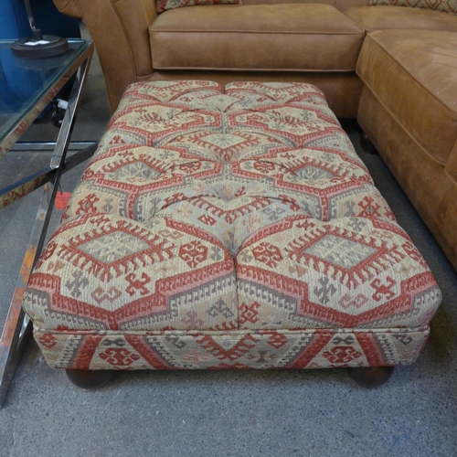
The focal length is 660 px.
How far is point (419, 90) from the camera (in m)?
1.640
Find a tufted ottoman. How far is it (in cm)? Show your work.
Pixel: (228, 242)
Opposite edges: (53, 239), (419, 253)
Apparent size = √((419 - 53)² + (253 - 239)²) = 366 px
Actual size ≈ 67.2 cm
Distance from the camera = focal length × actual size / apparent size = 660 × 67.2 / 366 = 121.2 cm
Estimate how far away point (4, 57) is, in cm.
175.7
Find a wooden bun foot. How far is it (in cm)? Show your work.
Pixel: (90, 377)
Opposite edges: (69, 377), (113, 377)
Apparent size = 113 - 69 = 44 px
Actual size ≈ 8.7 cm
Distance from the camera = focal length × actual size / apparent size = 660 × 8.7 / 44 = 130.5 cm
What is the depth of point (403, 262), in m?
1.179
